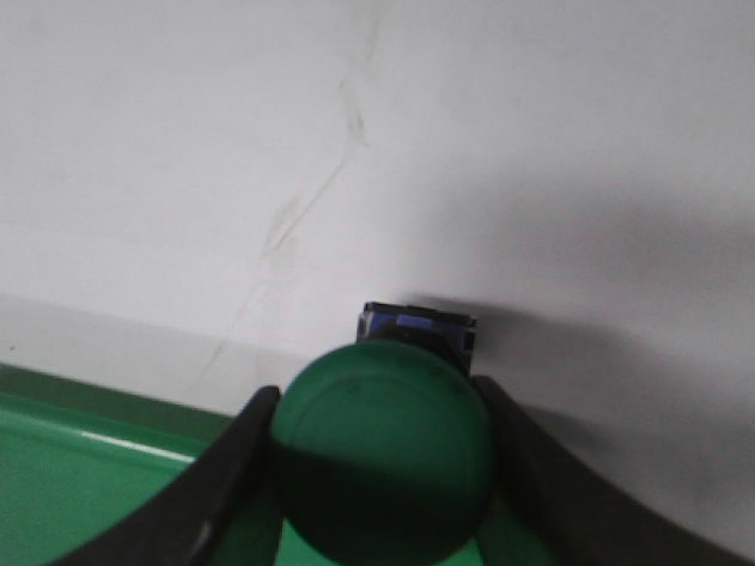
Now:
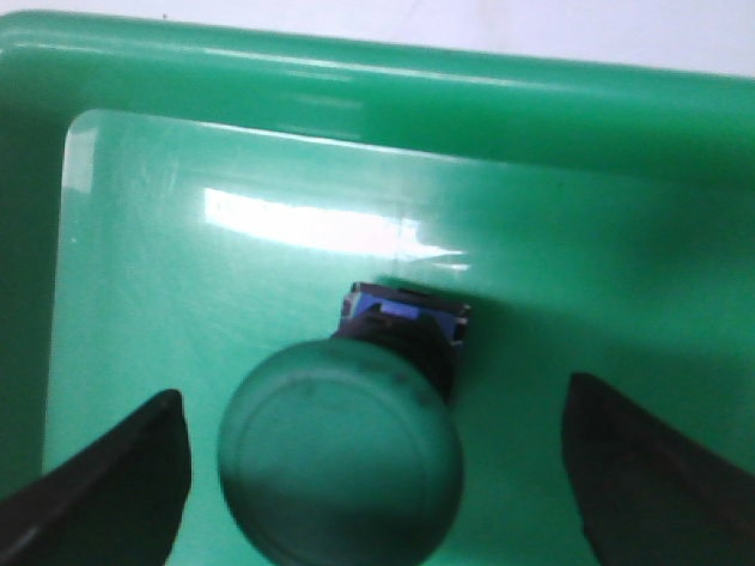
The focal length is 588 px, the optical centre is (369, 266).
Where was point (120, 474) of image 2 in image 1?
on the gripper
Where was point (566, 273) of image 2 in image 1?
out of view
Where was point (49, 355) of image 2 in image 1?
out of view
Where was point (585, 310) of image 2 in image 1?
out of view
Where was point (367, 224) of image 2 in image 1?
hidden
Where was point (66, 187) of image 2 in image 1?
out of view
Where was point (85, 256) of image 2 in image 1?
out of view
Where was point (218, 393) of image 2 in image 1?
out of view
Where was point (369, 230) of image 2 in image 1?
hidden
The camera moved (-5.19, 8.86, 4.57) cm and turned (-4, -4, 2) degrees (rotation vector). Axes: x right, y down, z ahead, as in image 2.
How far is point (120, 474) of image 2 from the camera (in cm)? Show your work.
Match in image 1: it moves with the camera, so can't triangulate
Estimated depth ≈ 8.6 cm
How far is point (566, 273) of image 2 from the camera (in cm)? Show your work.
Match in image 1: out of view, so can't triangulate
Estimated depth ≈ 15.7 cm
